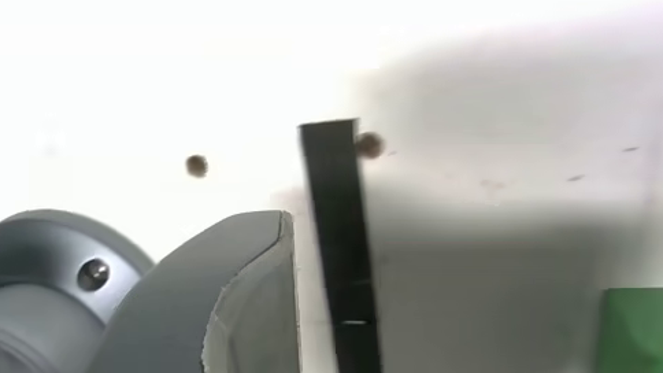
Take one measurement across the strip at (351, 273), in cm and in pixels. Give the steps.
True size ≈ 1.9 cm
Edge pixels: (324, 277), (371, 271)
Size in pixels = √((371 - 324)² + (277 - 271)²) = 47 px
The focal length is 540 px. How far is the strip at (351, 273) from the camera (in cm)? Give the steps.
Depth = focal length · true size / size in pixels = 540 · 1.9 / 47 = 21.8 cm
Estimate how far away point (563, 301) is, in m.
0.195
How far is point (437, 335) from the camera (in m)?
0.213
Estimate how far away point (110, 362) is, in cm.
8.0
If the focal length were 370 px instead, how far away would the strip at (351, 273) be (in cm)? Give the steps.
Depth = focal length · true size / size in pixels = 370 · 1.9 / 47 = 15.0 cm
